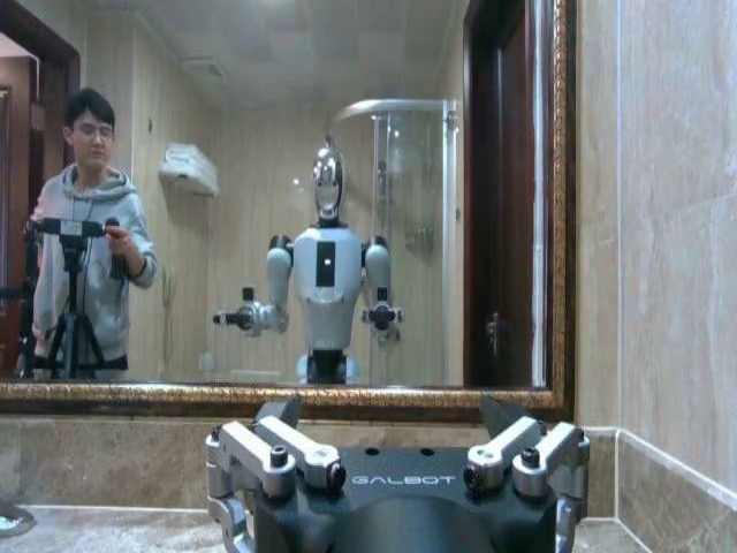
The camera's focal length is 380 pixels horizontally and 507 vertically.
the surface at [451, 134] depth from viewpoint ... 236.9 cm
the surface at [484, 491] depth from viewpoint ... 12.0 cm
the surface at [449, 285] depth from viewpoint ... 230.6 cm
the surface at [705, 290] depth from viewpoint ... 49.2 cm
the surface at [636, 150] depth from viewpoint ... 60.5 cm
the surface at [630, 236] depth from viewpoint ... 63.9 cm
